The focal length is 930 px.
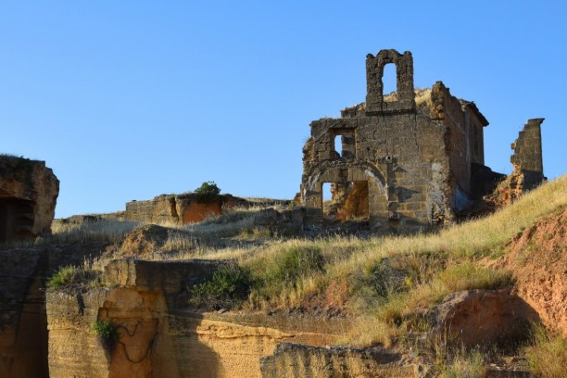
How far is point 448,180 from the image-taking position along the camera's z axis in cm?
2403

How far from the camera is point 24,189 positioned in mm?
19799

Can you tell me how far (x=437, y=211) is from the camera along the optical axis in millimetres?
23945

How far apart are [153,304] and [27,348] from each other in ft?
15.3

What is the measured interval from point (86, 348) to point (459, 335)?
18.3 ft

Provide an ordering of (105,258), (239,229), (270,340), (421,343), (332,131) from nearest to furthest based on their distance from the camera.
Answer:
(421,343)
(270,340)
(105,258)
(239,229)
(332,131)

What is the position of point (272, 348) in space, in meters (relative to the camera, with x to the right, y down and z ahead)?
(-0.12, 1.83, 10.71)

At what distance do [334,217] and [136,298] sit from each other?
13365 millimetres

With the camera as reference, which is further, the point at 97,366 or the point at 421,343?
the point at 97,366

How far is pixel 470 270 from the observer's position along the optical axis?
9.44 m

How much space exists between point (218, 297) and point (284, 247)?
1.48m

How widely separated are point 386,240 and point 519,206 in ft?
10.2

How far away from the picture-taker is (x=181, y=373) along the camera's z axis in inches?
467

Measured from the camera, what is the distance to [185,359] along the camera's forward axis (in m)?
11.8

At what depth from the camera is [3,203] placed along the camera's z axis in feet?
70.4

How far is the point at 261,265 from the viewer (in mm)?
12067

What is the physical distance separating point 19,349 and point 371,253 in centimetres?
741

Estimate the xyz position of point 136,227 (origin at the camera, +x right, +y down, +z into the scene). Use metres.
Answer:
(-2.80, 0.73, 17.65)

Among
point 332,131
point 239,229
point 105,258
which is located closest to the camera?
point 105,258

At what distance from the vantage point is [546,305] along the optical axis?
28.3ft

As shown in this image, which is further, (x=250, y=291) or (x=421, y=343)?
(x=250, y=291)

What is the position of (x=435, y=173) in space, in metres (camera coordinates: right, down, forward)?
(3.93, -0.40, 24.05)

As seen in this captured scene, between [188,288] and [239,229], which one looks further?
[239,229]
